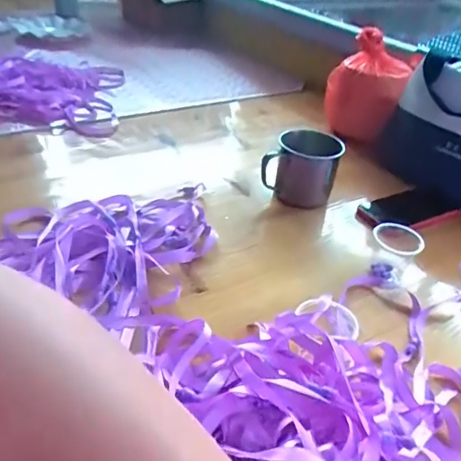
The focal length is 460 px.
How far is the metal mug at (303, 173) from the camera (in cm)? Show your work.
Edges: (260, 168), (338, 168)
Physical span ≈ 10.3 cm
Span in the image = 338 - 260 = 78 px
Distance from the camera = focal length * physical span / span in the image = 460 * 10.3 / 78 = 60.7 cm
